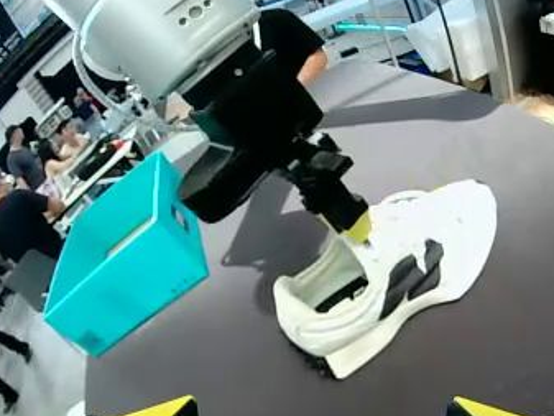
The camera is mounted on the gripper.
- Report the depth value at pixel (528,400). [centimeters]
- 21.4 centimeters
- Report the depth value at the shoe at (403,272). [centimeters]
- 30.8 centimeters
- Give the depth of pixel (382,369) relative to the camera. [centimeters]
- 31.6 centimeters
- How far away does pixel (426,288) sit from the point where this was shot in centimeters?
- 32.1 centimeters
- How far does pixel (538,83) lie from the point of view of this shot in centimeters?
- 169.2 centimeters
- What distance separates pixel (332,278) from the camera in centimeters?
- 36.2 centimeters
